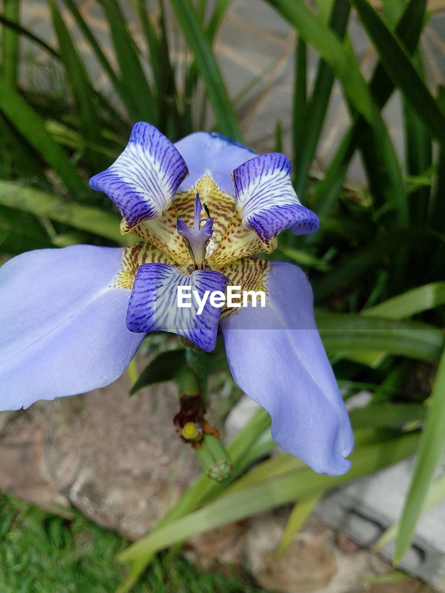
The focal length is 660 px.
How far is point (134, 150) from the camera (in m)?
0.170
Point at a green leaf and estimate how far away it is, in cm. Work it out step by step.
Location: (268, 495)
Edge pixels: (118, 557), (417, 438)
Size in pixels = √((417 - 118)² + (557 - 438)²) = 322 px
Real size ≈ 11.7 cm
Depth = focal length · real size / size in pixels = 660 · 11.7 / 322 = 24.0 cm
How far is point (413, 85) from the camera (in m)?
0.198
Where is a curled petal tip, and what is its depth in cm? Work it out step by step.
Location: (290, 372)
Edge pixels: (269, 263), (331, 475)
Size in pixels = √((331 - 269)² + (475 - 263)²) = 221 px
Real size ≈ 5.6 cm
Depth = focal length · real size / size in pixels = 660 · 5.6 / 221 = 16.7 cm
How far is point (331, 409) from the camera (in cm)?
16.3
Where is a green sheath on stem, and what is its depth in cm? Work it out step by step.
Location: (214, 458)
Edge pixels: (204, 435), (223, 480)
Size in pixels = √((223 - 204)² + (480 - 435)²) = 49 px
Real size ≈ 1.3 cm
Depth = focal length · real size / size in pixels = 660 · 1.3 / 49 = 17.5 cm
